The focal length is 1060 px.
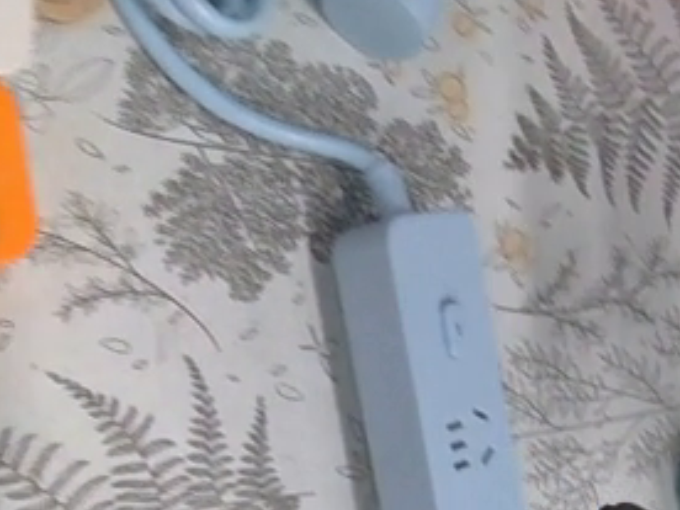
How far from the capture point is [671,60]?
441 mm

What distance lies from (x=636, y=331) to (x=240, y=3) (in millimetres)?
199

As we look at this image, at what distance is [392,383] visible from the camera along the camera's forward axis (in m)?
0.330

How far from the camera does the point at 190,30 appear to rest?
32.7 centimetres

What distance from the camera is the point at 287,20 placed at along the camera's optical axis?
1.174ft

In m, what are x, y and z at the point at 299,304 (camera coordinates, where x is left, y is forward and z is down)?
(0.014, 0.349, 0.017)

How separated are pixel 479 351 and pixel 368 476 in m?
0.057

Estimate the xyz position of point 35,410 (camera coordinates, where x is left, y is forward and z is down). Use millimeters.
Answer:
(89, 303, 45)

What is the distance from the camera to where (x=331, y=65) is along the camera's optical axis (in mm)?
364

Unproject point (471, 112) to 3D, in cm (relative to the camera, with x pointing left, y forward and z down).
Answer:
(-4.6, 39.0, -5.0)

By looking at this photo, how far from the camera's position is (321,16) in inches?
14.36

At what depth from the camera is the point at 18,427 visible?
300 mm

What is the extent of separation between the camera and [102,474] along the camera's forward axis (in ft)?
1.019

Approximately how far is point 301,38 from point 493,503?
16.5 centimetres

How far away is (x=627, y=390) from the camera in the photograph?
1.357 ft

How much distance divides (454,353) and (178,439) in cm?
9.1

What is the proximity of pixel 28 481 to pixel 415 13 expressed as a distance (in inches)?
7.28

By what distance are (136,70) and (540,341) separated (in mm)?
175

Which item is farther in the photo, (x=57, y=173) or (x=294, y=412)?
(x=294, y=412)
